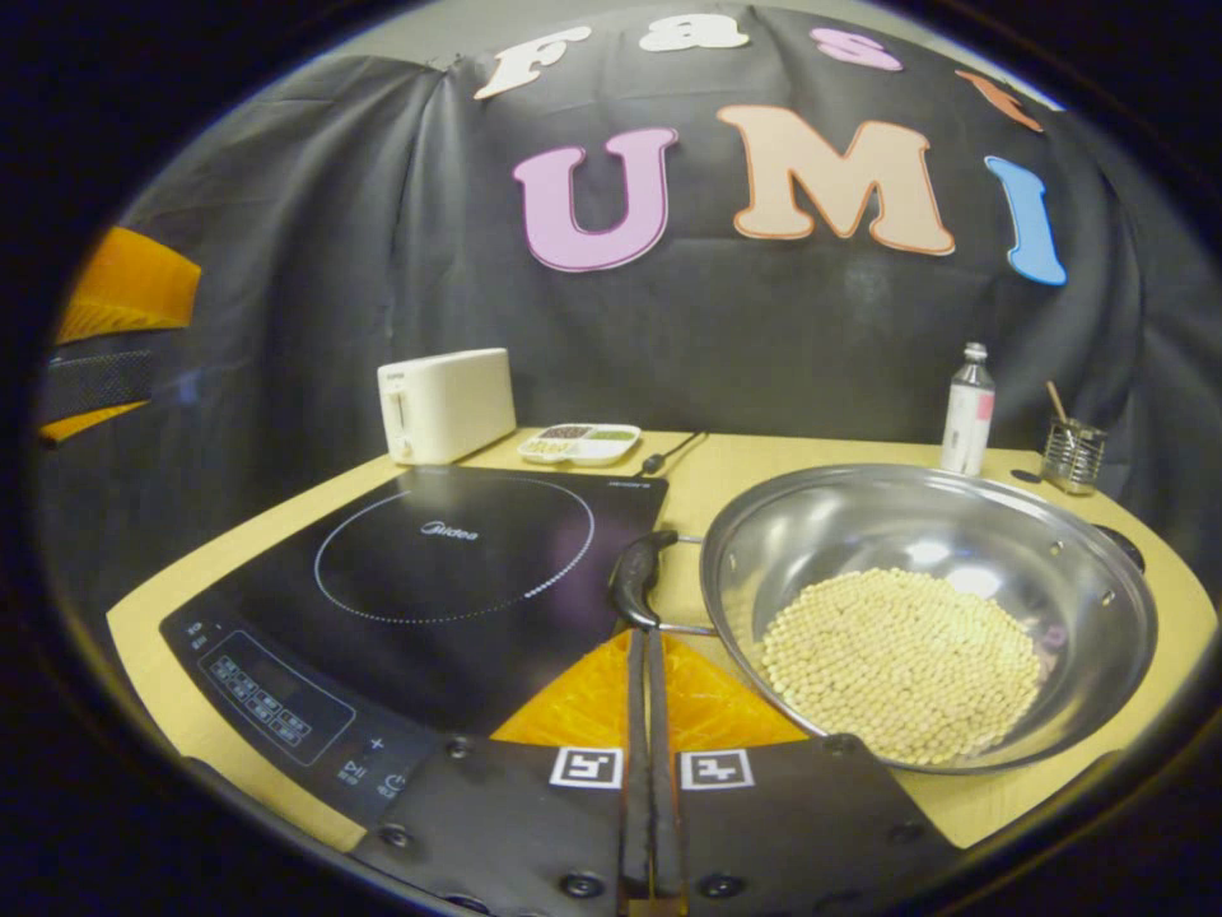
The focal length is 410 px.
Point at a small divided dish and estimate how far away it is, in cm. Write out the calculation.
Location: (579, 442)
Endpoints: (519, 445), (637, 445)
Size in pixels = 637 - 519 = 118 px
Real size ≈ 16.3 cm
Depth = focal length * real size / size in pixels = 410 * 16.3 / 118 = 56.6 cm
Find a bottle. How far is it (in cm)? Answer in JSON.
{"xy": [965, 410], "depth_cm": 39.4}
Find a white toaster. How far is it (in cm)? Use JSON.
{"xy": [446, 406], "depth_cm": 47.3}
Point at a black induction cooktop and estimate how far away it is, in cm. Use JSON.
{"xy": [434, 573], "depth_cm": 20.4}
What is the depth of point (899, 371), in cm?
54.2
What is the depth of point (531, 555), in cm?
23.0
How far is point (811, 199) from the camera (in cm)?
44.9
